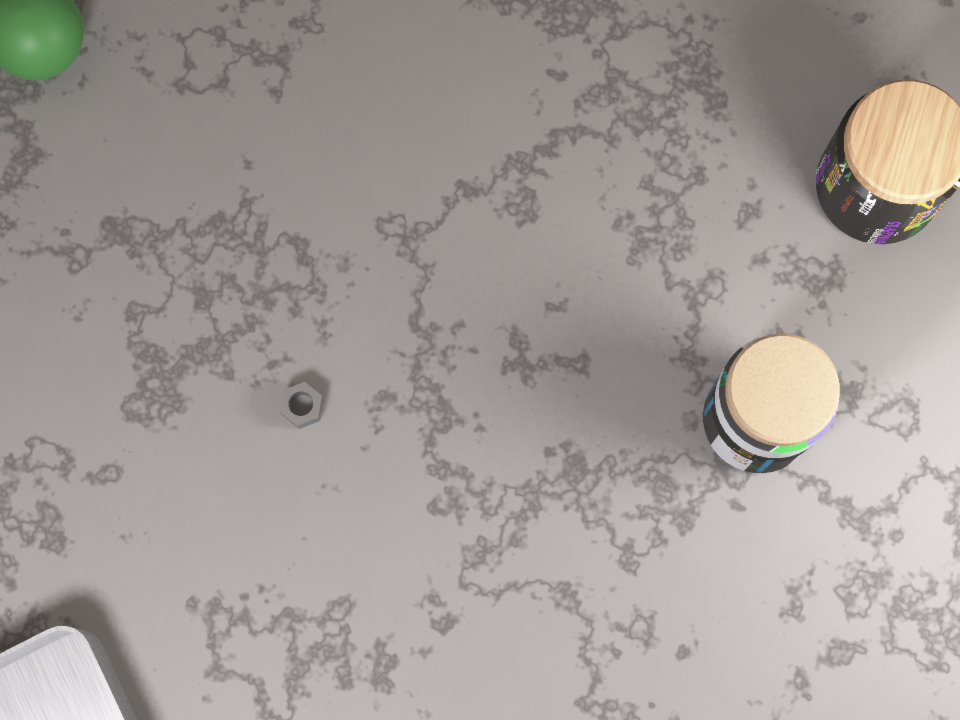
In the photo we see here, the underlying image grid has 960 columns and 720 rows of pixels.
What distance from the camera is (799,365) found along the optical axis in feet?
3.573

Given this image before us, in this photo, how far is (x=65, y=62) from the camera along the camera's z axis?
121.7 cm

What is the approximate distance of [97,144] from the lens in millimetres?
1242

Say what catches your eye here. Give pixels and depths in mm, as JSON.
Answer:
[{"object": "nut", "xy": [295, 393], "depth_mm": 1195}]

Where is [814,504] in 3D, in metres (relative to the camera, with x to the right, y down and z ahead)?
(0.218, 0.094, 1.188)

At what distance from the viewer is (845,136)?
1138mm

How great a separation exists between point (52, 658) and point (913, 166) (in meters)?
0.628

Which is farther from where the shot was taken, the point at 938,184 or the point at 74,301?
the point at 74,301

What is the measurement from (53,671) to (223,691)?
11.0cm

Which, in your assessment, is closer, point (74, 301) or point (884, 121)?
point (884, 121)

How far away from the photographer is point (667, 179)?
123.3 cm

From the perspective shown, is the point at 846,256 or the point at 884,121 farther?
the point at 846,256

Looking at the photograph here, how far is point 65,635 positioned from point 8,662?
39 mm

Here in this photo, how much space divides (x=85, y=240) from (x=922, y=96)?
556mm

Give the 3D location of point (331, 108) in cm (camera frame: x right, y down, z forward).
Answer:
(-10.2, -17.2, 124.6)

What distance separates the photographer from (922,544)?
118.2 centimetres

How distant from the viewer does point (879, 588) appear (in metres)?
1.177

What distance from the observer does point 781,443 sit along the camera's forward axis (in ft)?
3.551
